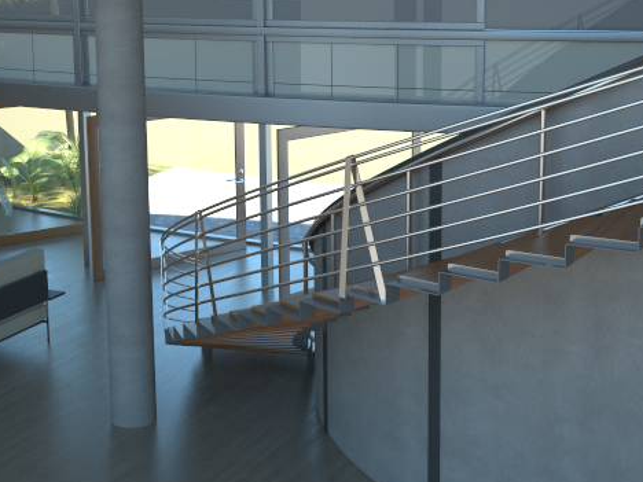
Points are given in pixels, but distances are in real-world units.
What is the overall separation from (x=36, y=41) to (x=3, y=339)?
15.1 feet

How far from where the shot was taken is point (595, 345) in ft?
24.2

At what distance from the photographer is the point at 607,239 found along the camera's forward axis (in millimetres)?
5946

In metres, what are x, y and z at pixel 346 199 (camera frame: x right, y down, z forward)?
(0.14, -0.23, 6.72)

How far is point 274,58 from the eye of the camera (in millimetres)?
13307

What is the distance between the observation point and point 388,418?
887 cm

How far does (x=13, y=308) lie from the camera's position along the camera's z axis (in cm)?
1175

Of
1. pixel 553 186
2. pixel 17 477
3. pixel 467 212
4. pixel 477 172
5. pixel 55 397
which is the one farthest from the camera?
pixel 55 397

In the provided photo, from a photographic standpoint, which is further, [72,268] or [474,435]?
[72,268]

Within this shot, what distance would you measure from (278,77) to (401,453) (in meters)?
5.73

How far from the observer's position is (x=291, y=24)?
43.0ft

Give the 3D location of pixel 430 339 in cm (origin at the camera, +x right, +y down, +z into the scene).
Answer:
(73, 66, 829)

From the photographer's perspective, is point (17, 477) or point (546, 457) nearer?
point (546, 457)

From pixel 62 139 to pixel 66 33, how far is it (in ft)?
7.14

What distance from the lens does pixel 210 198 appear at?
1537cm

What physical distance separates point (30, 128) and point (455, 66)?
249 inches

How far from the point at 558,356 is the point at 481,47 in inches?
218

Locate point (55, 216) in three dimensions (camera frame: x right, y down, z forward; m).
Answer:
(-3.62, -0.34, 16.53)

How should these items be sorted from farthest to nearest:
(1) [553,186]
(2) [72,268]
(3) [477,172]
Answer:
(2) [72,268] > (1) [553,186] > (3) [477,172]

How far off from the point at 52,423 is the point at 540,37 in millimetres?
5992

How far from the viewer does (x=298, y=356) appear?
11861 mm

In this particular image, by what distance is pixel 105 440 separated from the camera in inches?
391

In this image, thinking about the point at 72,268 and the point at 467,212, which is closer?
the point at 467,212
